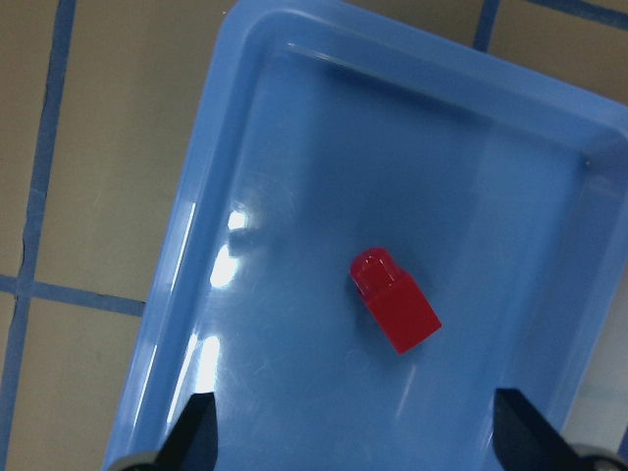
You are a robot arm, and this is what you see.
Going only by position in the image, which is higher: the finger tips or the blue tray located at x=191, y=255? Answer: The blue tray located at x=191, y=255.
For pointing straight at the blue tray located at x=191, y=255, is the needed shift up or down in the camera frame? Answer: Up.
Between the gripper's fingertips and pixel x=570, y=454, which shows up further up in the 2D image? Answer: The gripper's fingertips.
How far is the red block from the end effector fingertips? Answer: About 10 centimeters.
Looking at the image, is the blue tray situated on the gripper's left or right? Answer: Left.
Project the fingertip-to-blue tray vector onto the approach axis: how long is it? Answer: About 9 centimeters.
